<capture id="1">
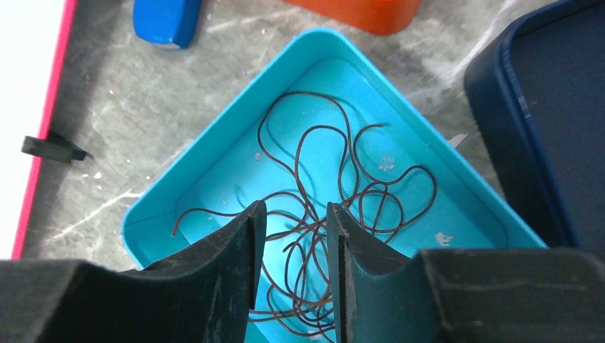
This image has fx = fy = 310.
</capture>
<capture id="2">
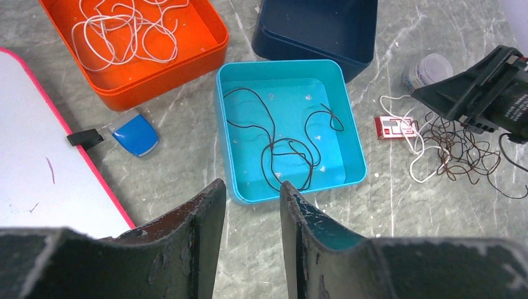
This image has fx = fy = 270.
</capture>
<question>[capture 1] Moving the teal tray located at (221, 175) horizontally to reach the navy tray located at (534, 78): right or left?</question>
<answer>right</answer>
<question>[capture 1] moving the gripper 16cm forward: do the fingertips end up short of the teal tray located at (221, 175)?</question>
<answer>no</answer>
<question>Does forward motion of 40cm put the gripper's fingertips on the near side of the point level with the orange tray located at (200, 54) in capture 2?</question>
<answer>no</answer>
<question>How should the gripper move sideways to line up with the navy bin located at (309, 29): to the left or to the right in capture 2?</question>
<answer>right</answer>
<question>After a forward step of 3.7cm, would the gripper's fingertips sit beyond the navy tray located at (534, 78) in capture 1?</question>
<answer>no</answer>
